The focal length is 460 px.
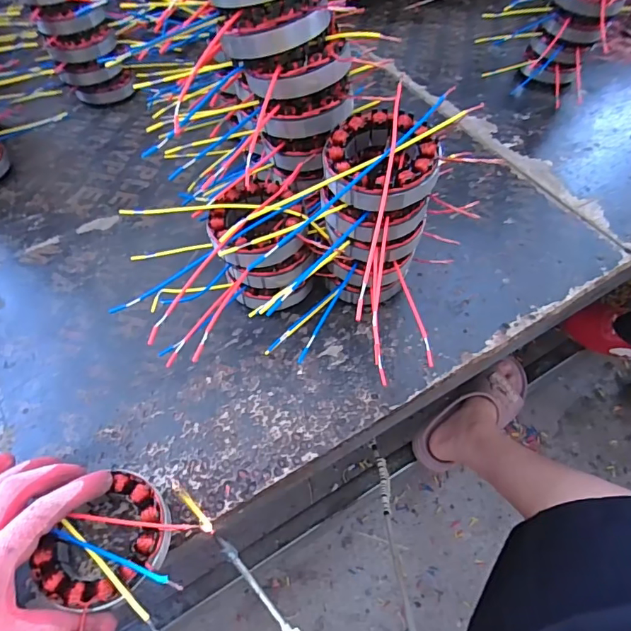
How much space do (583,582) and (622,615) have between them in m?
0.081

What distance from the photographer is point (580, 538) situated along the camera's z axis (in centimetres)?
47.5

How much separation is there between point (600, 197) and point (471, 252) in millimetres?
189

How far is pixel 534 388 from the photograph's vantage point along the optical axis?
3.285 ft

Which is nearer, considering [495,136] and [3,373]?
[3,373]

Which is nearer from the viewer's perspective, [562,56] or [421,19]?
[562,56]

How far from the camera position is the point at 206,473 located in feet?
1.192

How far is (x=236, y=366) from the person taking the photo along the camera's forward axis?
420 millimetres

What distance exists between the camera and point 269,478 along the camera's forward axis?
361mm

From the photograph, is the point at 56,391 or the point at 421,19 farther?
the point at 421,19

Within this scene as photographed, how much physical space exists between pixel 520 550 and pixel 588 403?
556mm

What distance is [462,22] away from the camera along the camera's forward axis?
819 mm

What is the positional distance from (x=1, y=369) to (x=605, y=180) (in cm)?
69.2

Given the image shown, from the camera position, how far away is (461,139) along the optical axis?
0.609 meters

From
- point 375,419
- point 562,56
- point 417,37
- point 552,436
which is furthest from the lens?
point 552,436

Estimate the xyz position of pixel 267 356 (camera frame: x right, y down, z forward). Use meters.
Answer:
(-0.045, 0.038, 0.424)

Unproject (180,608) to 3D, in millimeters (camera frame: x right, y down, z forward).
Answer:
(-194, 418, 655)

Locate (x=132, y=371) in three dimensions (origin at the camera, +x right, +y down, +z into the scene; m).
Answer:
(-0.166, 0.051, 0.417)

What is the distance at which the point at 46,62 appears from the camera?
0.596 m

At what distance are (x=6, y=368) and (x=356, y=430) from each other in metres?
0.321

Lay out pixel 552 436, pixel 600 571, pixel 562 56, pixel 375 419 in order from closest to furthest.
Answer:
pixel 375 419 < pixel 600 571 < pixel 562 56 < pixel 552 436

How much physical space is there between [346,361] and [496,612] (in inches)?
13.43

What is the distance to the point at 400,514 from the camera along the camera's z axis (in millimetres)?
848
